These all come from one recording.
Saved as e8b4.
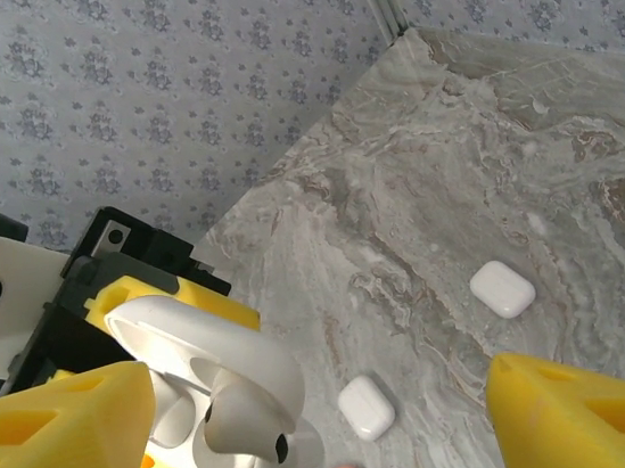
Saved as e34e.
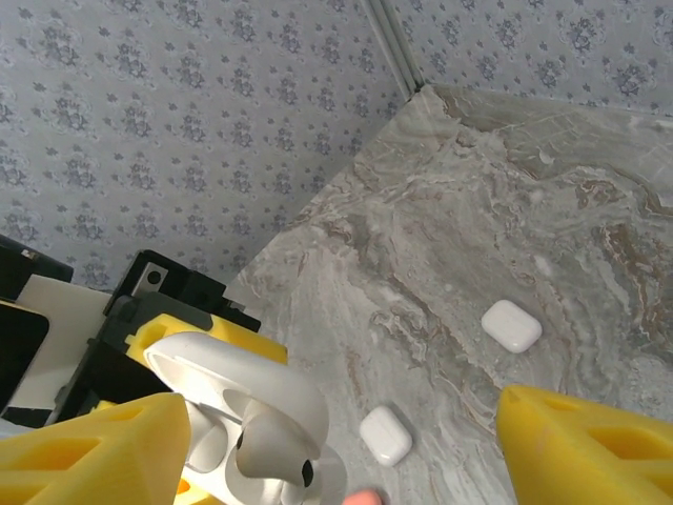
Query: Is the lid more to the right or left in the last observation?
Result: Left
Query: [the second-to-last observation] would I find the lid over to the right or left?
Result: Left
